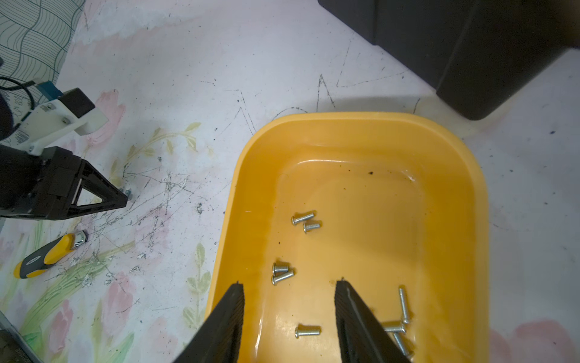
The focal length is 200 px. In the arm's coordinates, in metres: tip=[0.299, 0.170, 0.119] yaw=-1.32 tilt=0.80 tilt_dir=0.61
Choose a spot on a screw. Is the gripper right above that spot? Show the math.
Screw: pixel (309, 216)
Going straight down, the gripper lands at: (326, 267)
Offset right in the picture ≈ -0.014 m
Offset up in the picture ≈ 0.044 m
Picture right, in the arm's axes = (cos(yaw), sin(yaw)) = (cos(-1.32), sin(-1.32)) = (0.248, -0.969)
Picture up, in the arm's axes = (-sin(yaw), cos(yaw)) = (0.969, 0.248)
Move = offset right × picture right + offset up × picture up = -0.014 × (0.248, -0.969) + 0.044 × (0.969, 0.248) = (0.039, 0.024) m
Target = tip + move = (0.299, 0.170) + (0.039, 0.024) = (0.338, 0.194) m
Length of the move = √(0.039² + 0.024²) = 0.046 m
Lined up (within 0.02 m)? 0.046 ≥ 0.02, so no
